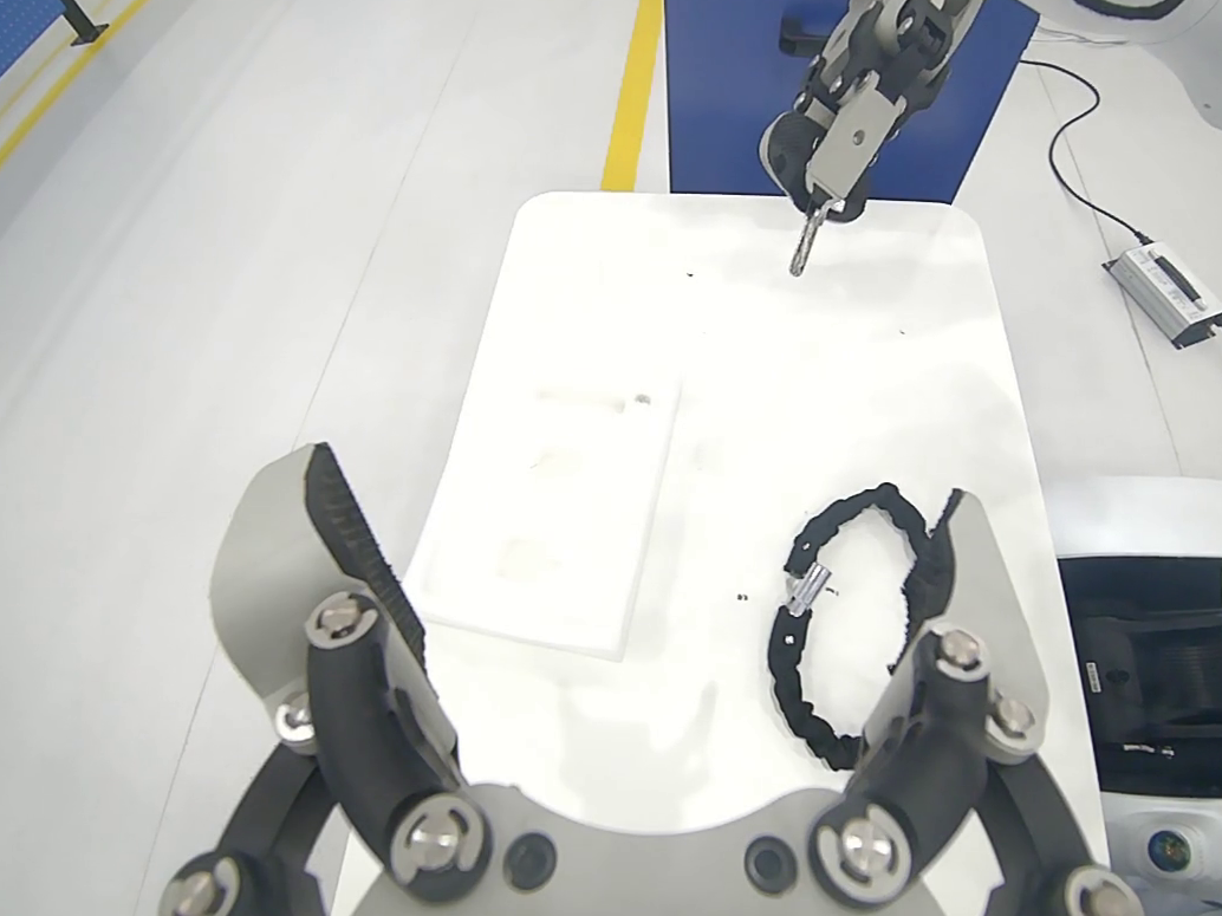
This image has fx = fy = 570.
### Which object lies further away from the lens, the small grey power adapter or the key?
the small grey power adapter

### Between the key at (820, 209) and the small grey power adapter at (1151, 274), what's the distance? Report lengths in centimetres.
165 centimetres

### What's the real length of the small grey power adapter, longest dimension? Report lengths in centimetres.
28 centimetres

